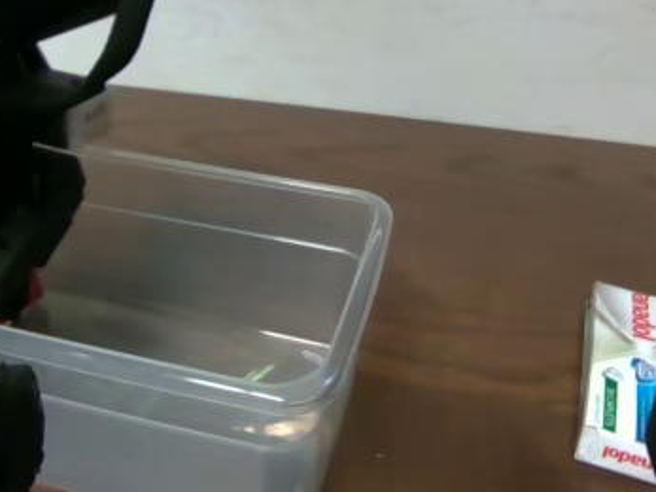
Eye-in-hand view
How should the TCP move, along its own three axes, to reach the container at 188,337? 8.9 cm to the left, then 14.4 cm down, then 20.6 cm forward.
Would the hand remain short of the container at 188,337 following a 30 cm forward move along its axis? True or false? False.
